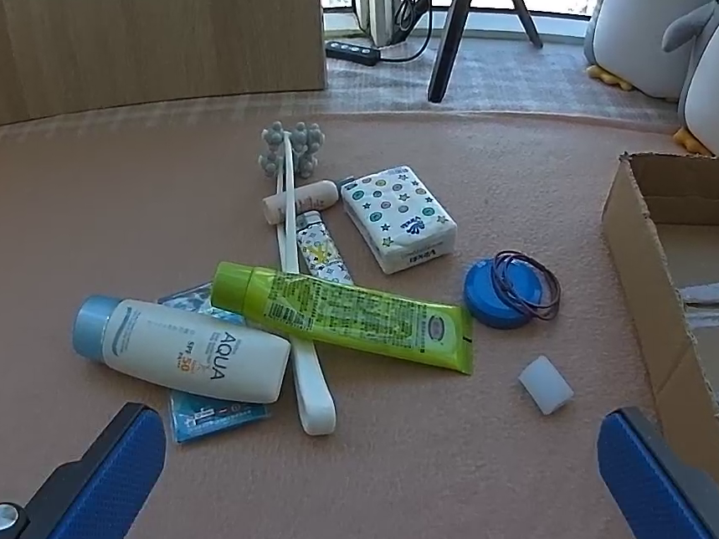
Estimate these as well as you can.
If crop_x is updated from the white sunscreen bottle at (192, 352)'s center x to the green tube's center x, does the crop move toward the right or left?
Right
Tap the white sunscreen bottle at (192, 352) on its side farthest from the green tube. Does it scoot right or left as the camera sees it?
Right
